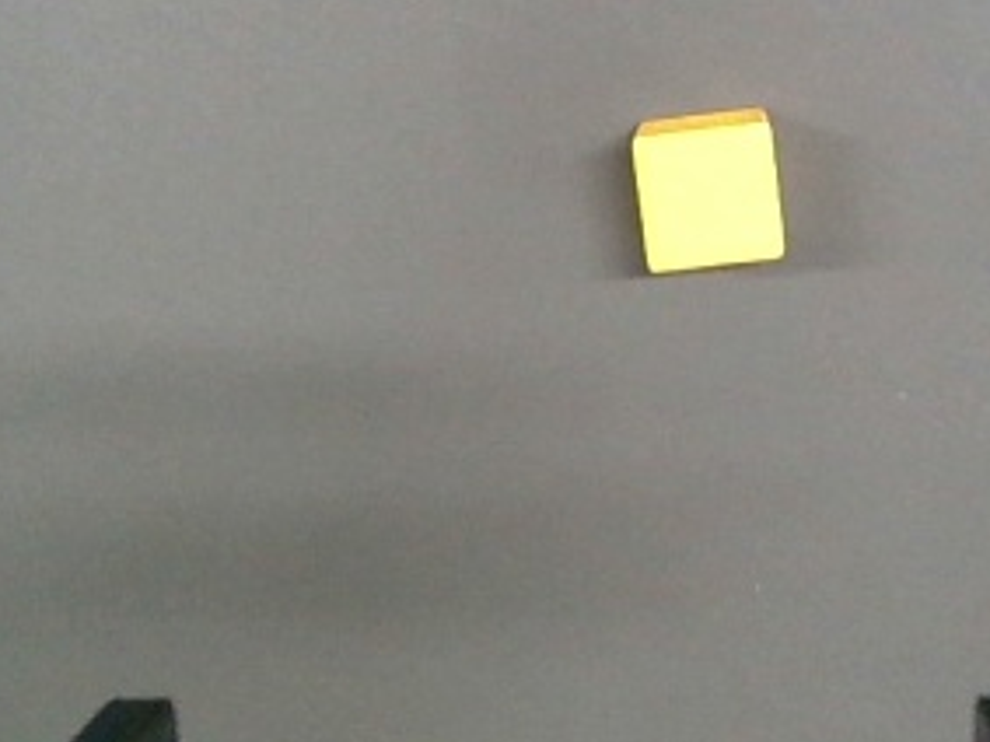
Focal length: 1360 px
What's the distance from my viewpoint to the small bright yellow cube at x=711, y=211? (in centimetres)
48.5
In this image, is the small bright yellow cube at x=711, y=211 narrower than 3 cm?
nope
